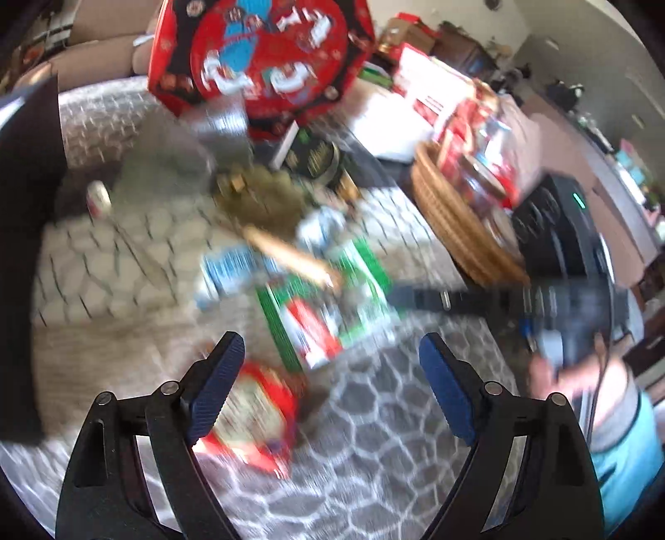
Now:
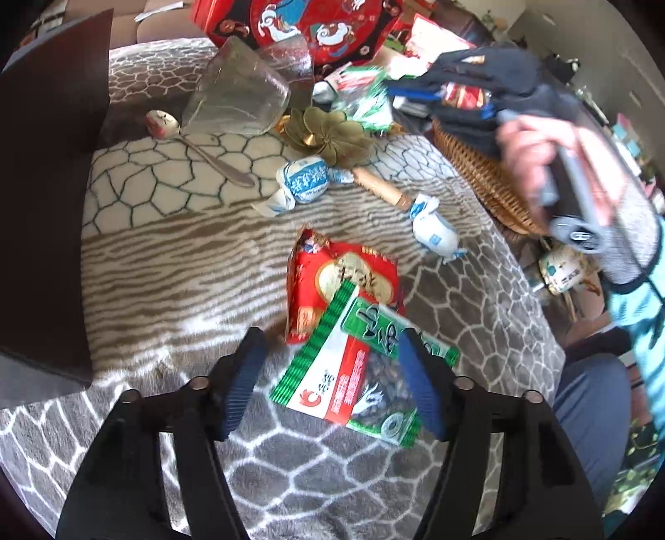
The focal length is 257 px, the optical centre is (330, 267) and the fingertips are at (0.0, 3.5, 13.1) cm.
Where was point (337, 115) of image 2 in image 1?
[280, 183]
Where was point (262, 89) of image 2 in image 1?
[187, 164]
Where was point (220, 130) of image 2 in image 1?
[150, 210]
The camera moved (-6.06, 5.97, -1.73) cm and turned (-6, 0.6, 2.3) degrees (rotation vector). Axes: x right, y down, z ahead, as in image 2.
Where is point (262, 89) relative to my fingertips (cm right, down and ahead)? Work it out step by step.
Match in image 1: (187, 164)
Lens distortion: too large to triangulate
Estimated depth ≈ 15.9 cm
Right of the camera ≈ -5.3 cm
Down from the camera ≈ -13.8 cm
Offset = (right, down, depth) - fingertips = (-5.3, -13.8, 15.9) - (0.0, 3.5, 13.1) = (-5.3, -17.3, 2.8) cm
Would closing now pinch that exact spot? no
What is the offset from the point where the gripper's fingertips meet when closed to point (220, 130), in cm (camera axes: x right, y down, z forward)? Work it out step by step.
Match in image 1: (150, 210)
Lens distortion: too large to triangulate
Estimated depth ≈ 17.2 cm
Right of the camera ≈ -8.9 cm
Down from the camera ≈ -11.0 cm
Offset = (right, down, depth) - fingertips = (-8.9, -11.0, 17.2) - (0.0, 3.5, 13.1) = (-8.9, -14.5, 4.1) cm
Would closing now pinch that exact spot? no
